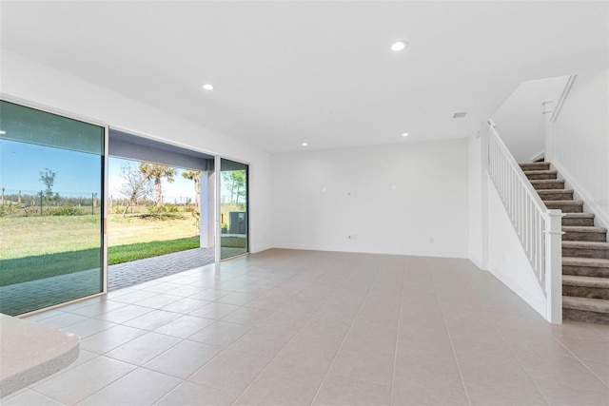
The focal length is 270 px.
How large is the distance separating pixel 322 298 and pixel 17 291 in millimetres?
3479

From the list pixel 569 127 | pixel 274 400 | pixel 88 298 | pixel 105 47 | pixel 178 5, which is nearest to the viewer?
pixel 274 400

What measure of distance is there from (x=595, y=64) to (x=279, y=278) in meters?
4.97

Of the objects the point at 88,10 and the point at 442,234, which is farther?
the point at 442,234

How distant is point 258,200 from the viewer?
7.27m

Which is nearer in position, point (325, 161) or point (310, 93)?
point (310, 93)

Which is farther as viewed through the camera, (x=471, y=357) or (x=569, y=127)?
(x=569, y=127)

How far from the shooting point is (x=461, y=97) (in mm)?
3877

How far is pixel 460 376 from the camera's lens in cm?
200

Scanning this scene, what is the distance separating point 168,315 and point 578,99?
21.7 feet

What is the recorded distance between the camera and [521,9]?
2.15m

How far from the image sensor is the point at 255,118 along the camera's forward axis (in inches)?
189

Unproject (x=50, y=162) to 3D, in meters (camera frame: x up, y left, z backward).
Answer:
(0.49, 3.06, -3.22)

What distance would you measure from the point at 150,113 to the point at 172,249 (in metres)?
5.05

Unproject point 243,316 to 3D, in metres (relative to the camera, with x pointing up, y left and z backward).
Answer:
(-1.29, 0.70, -3.04)

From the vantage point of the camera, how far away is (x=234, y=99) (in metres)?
3.93

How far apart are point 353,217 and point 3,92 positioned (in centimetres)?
638

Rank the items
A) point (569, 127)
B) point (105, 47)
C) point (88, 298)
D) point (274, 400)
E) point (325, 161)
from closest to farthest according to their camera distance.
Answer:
point (274, 400) → point (105, 47) → point (88, 298) → point (569, 127) → point (325, 161)

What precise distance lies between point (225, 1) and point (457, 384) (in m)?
3.34

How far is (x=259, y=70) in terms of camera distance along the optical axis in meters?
3.11

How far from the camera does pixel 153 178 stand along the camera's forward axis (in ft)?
32.4

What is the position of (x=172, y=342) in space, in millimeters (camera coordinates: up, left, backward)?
(-1295, 1220, -2471)

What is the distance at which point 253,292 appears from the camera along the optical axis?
3.87 metres
